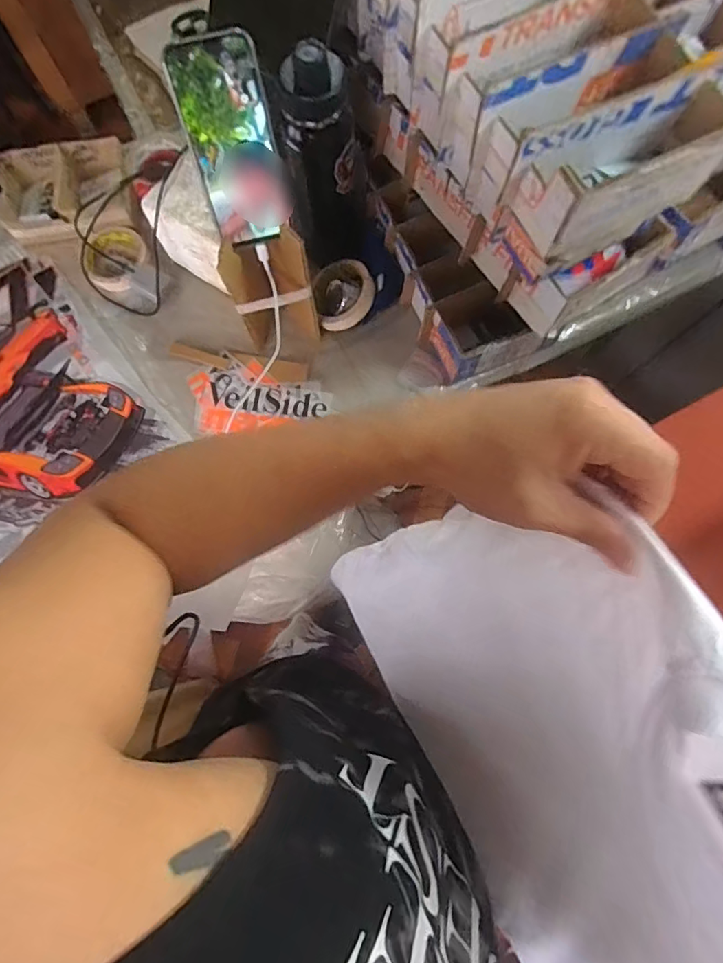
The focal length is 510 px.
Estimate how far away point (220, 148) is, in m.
0.477
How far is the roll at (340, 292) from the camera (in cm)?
70.0
